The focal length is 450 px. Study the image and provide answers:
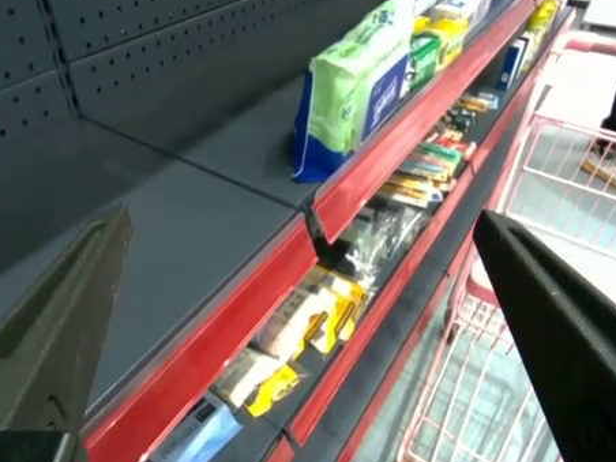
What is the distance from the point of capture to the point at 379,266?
867mm

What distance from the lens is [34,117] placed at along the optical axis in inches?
18.01

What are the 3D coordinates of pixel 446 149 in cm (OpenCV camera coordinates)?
(35.4, -21.0, 119.9)

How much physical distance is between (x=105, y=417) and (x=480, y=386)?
124.9cm

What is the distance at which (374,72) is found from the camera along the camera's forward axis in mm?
366

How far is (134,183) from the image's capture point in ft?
1.30

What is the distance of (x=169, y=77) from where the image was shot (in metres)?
0.59

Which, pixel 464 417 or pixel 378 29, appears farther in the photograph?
pixel 464 417

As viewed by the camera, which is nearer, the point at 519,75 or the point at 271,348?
the point at 271,348

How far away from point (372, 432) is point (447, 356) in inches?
13.23

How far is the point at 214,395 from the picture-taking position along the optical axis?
0.65 m

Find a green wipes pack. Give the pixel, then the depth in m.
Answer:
(361, 79), 0.355 m

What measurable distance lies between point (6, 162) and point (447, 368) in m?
1.22

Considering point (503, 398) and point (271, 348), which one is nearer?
point (271, 348)

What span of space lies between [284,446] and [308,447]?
1.344ft

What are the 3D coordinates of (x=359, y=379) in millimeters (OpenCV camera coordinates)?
(128, 381, 1152)

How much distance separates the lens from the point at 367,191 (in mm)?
439

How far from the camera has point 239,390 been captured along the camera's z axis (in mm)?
654
